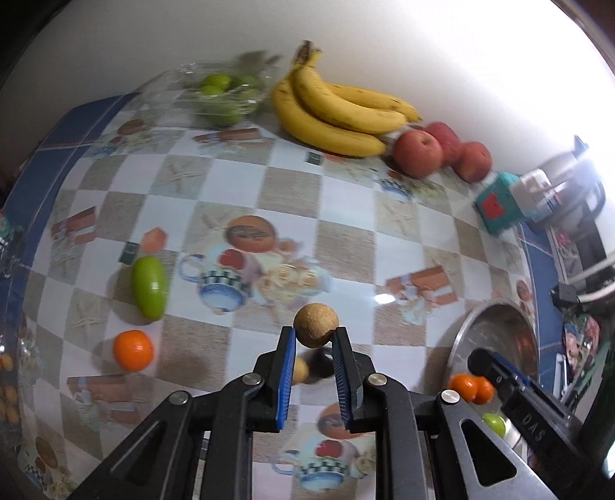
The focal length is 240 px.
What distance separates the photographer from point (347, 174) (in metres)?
0.287

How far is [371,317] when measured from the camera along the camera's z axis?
8.69 inches

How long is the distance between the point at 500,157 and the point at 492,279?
11.42 inches

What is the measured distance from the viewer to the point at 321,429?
168 mm

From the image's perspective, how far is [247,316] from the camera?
0.657 ft

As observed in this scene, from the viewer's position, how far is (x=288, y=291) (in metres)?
0.216

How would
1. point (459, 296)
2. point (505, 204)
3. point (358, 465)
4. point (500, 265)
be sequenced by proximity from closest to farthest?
point (358, 465), point (459, 296), point (505, 204), point (500, 265)

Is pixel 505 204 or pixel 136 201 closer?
pixel 136 201

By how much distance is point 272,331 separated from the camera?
0.199 m

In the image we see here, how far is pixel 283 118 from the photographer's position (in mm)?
276

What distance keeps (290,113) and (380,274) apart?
225mm

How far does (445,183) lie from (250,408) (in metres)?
0.400

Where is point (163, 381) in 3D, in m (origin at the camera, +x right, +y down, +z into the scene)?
(-0.127, 0.112, 0.159)

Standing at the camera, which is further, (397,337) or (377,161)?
(377,161)

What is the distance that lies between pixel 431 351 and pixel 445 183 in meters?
0.265

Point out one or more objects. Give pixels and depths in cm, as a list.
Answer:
- tangerine [133,350]: 13.8 cm
- green oblong fruit [149,288]: 16.3 cm
- round tan fruit [316,325]: 11.9 cm

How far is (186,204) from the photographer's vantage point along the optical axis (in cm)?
23.0

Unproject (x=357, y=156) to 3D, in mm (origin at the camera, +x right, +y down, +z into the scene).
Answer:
(65, -126, 298)
